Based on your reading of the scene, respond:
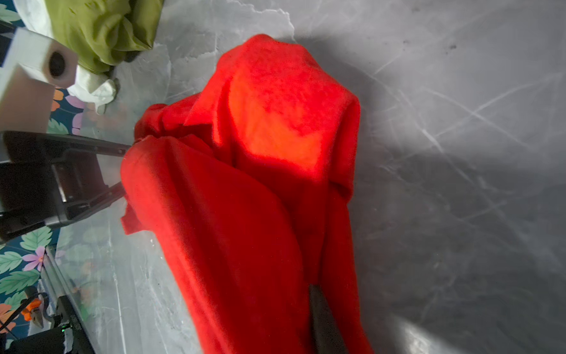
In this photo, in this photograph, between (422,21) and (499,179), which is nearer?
(499,179)

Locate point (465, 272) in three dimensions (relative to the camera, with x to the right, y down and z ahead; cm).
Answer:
(8.9, 4.4, 10.1)

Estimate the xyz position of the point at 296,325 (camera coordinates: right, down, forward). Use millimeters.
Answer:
(5, 51, 79)

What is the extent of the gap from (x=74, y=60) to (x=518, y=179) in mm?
332

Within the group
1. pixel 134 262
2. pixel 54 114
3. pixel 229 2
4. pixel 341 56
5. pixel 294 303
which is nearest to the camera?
pixel 294 303

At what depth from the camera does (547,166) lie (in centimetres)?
8.8

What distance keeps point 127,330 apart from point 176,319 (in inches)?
4.58

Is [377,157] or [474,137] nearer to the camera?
[474,137]

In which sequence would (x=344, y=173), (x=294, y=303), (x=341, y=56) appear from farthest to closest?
(x=341, y=56) → (x=344, y=173) → (x=294, y=303)

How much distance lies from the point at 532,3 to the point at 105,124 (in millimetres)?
570

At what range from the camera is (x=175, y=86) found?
0.938 ft

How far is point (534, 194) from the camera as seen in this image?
0.089 metres

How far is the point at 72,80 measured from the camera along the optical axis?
0.206m

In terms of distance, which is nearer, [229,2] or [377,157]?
[377,157]

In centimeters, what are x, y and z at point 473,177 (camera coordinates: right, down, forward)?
(9.5, 0.0, 10.2)

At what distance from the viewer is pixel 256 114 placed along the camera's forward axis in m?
0.124

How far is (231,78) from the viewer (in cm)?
13.6

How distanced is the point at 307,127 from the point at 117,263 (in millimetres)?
368

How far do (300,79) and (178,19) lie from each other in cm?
28.7

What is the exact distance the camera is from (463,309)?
0.100m

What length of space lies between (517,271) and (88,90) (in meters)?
0.566

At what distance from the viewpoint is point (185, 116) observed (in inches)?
8.01

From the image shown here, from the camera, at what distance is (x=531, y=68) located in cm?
9.3
